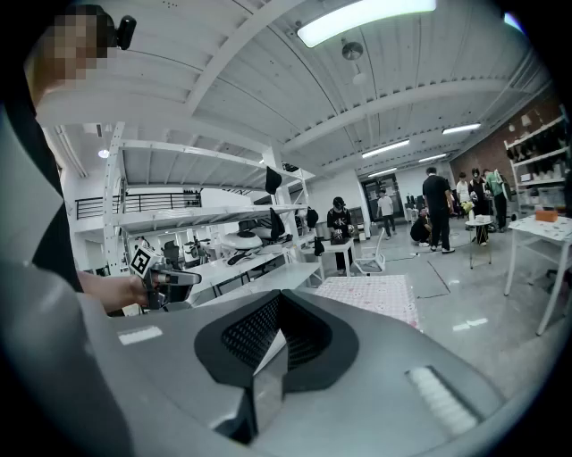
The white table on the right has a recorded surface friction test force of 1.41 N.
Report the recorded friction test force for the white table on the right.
The recorded friction test force is 1.41 N.
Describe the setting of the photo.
an indoor workshop or lab
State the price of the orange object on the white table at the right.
I can't tell its price from the photo.
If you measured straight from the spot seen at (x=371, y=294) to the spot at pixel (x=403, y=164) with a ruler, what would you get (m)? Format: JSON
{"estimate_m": 5.69}
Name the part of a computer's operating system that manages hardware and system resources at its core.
the kernel
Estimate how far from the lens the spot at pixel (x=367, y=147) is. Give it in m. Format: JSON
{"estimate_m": 3.19}
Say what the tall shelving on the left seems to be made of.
white-painted metal
